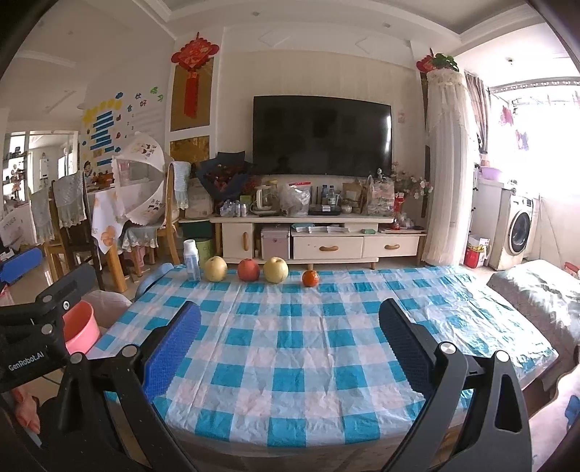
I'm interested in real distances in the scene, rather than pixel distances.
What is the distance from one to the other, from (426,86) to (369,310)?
2326 mm

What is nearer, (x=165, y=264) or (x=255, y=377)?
(x=255, y=377)

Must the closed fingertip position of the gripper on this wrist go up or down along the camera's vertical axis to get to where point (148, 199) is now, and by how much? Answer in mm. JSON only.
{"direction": "up", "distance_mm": 326}

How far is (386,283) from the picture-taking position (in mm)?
681

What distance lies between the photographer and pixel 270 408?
28.1 centimetres

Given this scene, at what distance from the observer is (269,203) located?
1.731m

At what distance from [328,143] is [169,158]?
130.4 centimetres

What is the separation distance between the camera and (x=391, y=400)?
0.277 m

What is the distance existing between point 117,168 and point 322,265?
5.559ft

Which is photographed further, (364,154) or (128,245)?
(364,154)

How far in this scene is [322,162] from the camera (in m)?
1.797

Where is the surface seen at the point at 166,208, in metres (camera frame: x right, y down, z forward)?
(-0.930, -0.237, 1.462)

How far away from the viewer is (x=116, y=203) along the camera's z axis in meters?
1.167

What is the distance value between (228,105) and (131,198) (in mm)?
1136

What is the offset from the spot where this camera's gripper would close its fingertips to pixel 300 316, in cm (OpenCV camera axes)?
(2.0, 15.4, 40.5)

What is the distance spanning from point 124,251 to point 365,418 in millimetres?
1942

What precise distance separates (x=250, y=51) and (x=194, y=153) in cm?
112.8

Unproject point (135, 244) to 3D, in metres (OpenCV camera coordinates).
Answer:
(-1.245, 0.037, 1.457)

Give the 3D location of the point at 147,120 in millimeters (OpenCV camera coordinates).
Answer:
(-1461, -1207, 1668)

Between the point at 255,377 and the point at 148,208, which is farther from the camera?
the point at 148,208

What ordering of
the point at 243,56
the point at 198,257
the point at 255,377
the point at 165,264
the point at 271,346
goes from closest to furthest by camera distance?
the point at 255,377, the point at 271,346, the point at 198,257, the point at 165,264, the point at 243,56

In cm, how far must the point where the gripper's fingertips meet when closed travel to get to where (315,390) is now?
29.4

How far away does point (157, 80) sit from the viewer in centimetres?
153.1

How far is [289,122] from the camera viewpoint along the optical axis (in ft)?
5.532

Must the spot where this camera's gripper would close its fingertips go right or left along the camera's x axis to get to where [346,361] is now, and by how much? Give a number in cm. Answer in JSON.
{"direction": "right", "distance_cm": 10.7}

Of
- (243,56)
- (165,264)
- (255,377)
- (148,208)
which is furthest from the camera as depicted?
(243,56)

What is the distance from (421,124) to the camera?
5.598 feet
